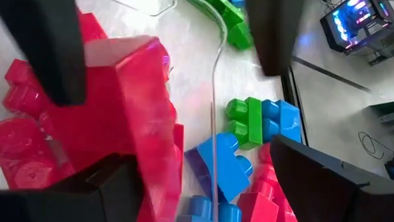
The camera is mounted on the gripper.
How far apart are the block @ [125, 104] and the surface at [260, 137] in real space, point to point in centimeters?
22.8 centimeters.

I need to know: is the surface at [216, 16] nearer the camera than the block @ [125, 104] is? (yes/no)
No.

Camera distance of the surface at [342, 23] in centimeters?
273.8 centimeters.

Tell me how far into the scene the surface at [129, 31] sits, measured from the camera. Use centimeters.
28.1 centimeters.

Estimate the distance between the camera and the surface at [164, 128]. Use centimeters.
10.6 centimeters.

